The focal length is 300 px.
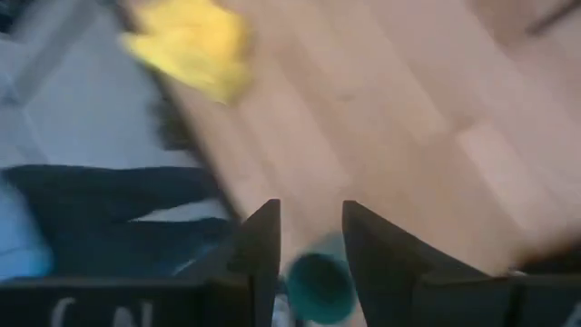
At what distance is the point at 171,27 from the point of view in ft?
1.541

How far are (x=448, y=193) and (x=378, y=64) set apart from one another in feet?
0.633

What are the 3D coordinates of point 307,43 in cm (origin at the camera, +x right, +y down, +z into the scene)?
(2.3, -17.2, 42.3)

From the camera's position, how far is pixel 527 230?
14.05 inches

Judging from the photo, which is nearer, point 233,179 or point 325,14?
point 325,14

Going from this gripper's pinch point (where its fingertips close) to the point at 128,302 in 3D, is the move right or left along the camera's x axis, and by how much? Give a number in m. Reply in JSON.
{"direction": "left", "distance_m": 0.030}

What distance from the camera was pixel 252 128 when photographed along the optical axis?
18.24 inches

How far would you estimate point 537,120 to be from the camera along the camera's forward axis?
343mm

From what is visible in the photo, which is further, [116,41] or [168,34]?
[116,41]

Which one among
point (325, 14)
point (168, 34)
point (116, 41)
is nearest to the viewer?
point (325, 14)

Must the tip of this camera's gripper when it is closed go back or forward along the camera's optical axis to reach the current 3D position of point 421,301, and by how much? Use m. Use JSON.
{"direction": "back", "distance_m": 0.052}

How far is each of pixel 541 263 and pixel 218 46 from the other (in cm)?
51.3

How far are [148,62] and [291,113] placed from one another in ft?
0.838

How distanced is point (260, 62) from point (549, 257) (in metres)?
0.457

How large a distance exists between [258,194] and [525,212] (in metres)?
0.356

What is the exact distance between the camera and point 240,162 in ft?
1.561

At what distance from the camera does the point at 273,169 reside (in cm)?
45.8

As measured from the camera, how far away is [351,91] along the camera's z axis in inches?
16.10

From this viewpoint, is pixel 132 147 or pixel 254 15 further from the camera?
pixel 132 147

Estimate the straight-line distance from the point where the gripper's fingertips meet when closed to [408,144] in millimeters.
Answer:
320

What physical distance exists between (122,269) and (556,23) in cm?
67.5

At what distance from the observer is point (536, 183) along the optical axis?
0.349 m

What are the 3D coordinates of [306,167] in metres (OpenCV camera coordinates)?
(0.023, 0.007, 0.440)

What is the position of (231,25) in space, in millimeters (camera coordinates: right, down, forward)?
(-90, -206, 442)

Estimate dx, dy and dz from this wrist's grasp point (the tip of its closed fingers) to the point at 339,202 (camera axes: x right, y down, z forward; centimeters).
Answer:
(5.9, 3.8, 32.0)

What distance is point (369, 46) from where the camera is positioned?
39.6cm

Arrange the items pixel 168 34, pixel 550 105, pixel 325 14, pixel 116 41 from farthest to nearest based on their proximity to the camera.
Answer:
pixel 116 41 → pixel 168 34 → pixel 325 14 → pixel 550 105
